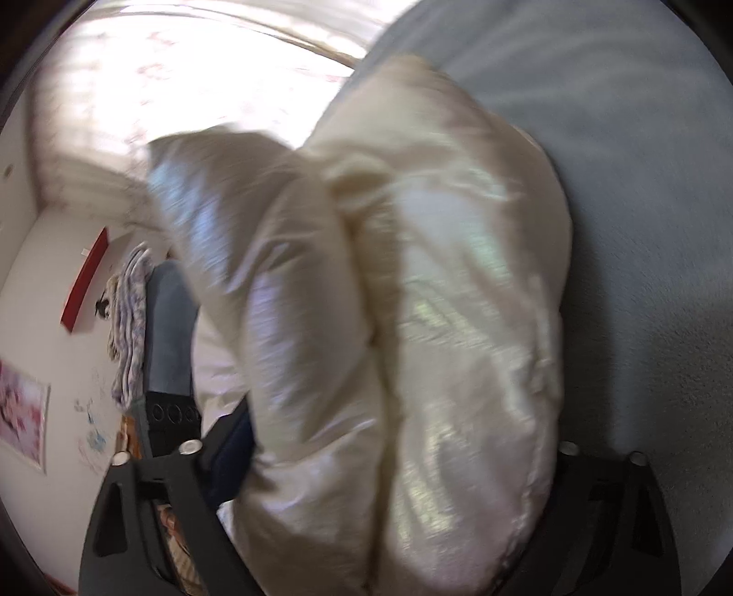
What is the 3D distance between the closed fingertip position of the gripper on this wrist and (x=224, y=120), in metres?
1.503

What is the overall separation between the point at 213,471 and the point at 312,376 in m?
0.041

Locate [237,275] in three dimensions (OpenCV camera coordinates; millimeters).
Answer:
(-36, -9, 69)

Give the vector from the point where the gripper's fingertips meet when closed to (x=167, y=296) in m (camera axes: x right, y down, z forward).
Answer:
(-0.906, -0.092, 0.899)

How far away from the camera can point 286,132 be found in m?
1.110

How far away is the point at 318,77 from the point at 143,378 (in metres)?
1.432

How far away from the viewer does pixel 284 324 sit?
6.9 centimetres

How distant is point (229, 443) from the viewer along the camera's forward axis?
6.7 cm

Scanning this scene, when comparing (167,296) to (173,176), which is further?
(167,296)

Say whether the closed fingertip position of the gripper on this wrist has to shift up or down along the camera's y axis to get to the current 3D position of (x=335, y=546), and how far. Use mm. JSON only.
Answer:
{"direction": "down", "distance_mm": 31}

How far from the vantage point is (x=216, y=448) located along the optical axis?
0.211ft

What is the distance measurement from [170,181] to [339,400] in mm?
81

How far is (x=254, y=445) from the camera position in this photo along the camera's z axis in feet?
0.247

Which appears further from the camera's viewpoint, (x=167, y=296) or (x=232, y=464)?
(x=167, y=296)

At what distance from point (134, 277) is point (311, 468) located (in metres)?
1.249

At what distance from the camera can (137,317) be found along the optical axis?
0.853 meters

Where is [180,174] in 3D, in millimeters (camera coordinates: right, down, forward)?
(-56, -39, 62)

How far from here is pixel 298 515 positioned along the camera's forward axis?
61mm

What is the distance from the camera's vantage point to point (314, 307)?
72 millimetres

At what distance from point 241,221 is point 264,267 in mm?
15

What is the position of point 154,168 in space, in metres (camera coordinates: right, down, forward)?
(-0.067, -0.044, 0.060)

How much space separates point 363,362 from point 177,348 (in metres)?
1.273

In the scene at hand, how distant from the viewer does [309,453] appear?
0.220 ft

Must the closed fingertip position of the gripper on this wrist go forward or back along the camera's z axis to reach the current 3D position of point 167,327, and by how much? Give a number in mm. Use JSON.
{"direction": "forward", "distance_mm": 875}
